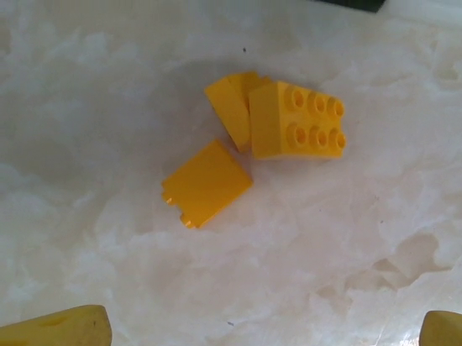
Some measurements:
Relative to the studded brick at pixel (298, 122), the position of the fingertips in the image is lower.
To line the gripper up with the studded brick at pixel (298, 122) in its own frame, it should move 1.5 cm right and 4.0 cm up.
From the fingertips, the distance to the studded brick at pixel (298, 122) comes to 9.2 cm.
